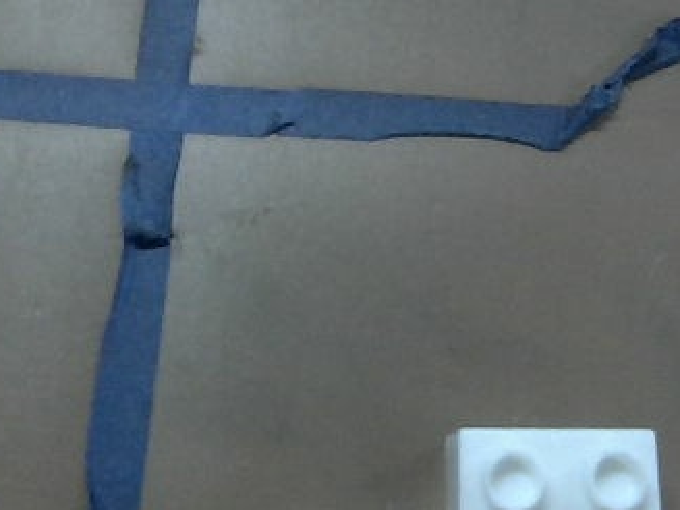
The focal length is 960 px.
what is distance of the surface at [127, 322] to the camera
0.177 metres
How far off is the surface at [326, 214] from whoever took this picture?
0.182 metres
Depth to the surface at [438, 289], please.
0.178 metres
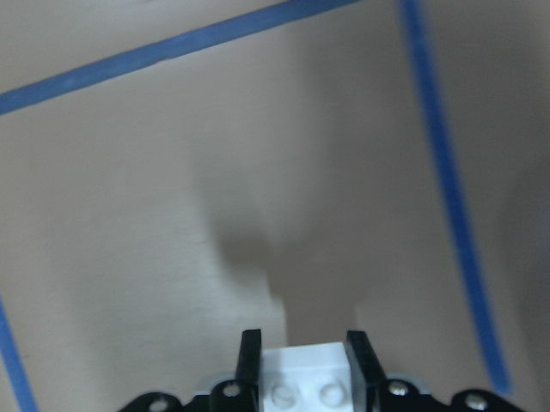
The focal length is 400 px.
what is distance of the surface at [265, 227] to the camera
0.207 metres
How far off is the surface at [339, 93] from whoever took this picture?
0.200 metres
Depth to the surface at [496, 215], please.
0.202 metres
